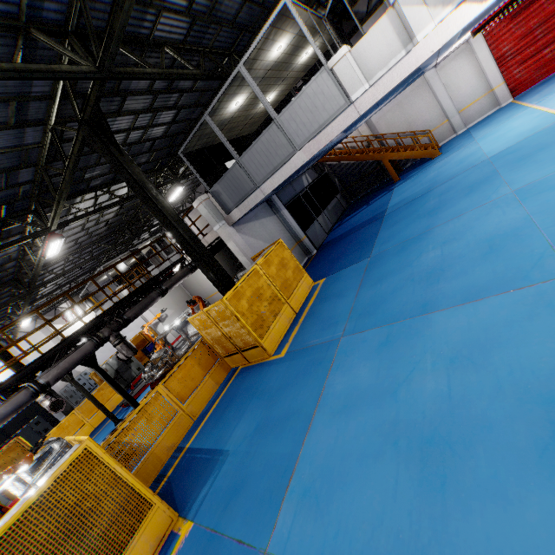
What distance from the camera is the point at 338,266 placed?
10.8m

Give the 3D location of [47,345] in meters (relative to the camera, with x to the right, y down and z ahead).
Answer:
(-22.83, 6.75, 27.52)

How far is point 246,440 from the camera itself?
5.67 meters

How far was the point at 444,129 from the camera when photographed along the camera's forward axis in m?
16.3

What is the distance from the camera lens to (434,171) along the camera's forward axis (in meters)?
13.0

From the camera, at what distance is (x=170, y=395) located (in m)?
7.73

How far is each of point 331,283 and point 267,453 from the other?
606 centimetres

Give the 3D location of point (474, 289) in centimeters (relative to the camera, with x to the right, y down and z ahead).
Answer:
(355, 21, 500)

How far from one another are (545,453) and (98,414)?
18649mm

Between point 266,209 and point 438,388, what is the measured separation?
1182 centimetres

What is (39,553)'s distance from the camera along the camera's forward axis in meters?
4.00

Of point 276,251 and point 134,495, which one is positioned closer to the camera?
point 134,495

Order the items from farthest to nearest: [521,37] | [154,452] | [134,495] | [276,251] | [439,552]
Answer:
[521,37], [276,251], [154,452], [134,495], [439,552]

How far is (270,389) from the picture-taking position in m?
6.67

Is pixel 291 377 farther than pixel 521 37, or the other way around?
pixel 521 37

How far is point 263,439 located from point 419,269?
5207mm

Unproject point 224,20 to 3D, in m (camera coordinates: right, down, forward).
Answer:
(-1.80, -8.70, 9.39)

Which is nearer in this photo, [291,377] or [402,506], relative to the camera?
[402,506]

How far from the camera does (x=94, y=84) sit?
6.61 m

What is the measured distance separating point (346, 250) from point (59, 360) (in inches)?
435

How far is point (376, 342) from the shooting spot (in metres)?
5.54

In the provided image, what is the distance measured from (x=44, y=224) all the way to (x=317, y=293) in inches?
439

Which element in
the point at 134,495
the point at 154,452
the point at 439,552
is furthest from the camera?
the point at 154,452
